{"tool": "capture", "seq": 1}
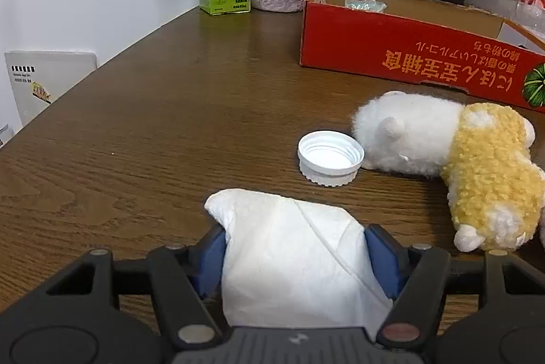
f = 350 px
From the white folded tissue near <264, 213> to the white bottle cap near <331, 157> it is 7.9 cm.
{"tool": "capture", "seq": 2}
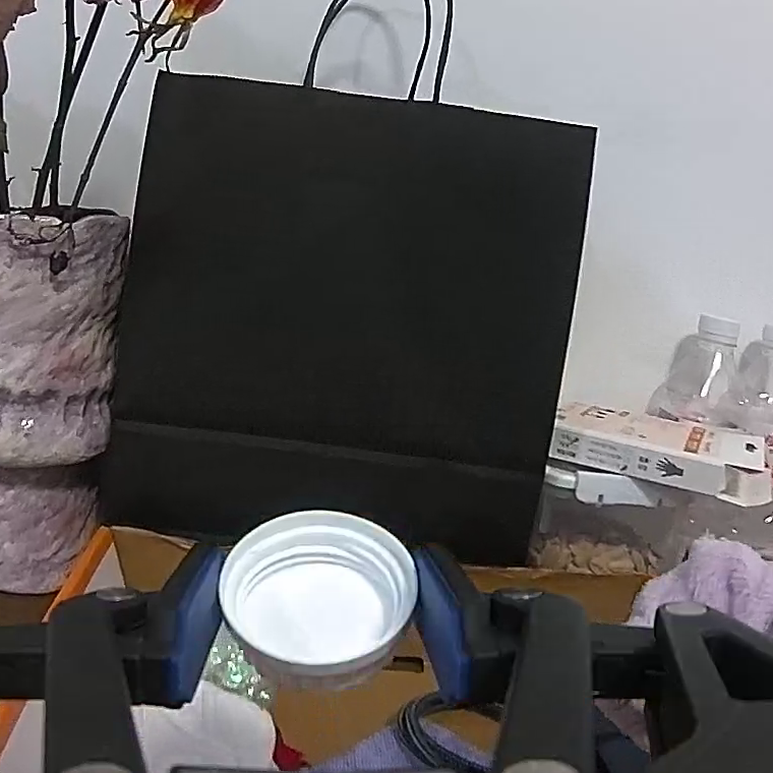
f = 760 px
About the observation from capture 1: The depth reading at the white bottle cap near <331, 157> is 21.3 cm.
